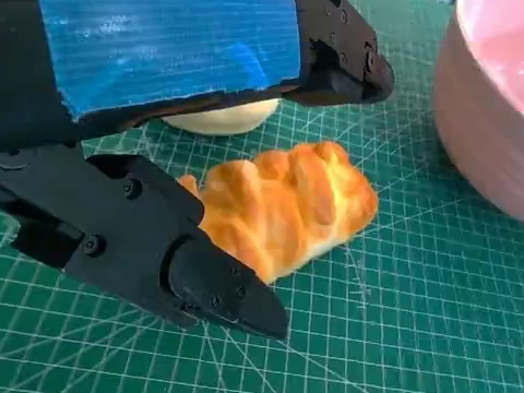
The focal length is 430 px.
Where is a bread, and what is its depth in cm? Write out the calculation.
Location: (280, 209)
Edge pixels: (261, 154), (311, 258)
Size in pixels = sqrt((311 - 261)^2 + (258 - 154)^2) = 115 px
True size ≈ 5.6 cm
Distance from the camera = focal length * true size / size in pixels = 430 * 5.6 / 115 = 20.9 cm
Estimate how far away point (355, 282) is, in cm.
23.0
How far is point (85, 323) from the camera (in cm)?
18.1
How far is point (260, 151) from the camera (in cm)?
26.3
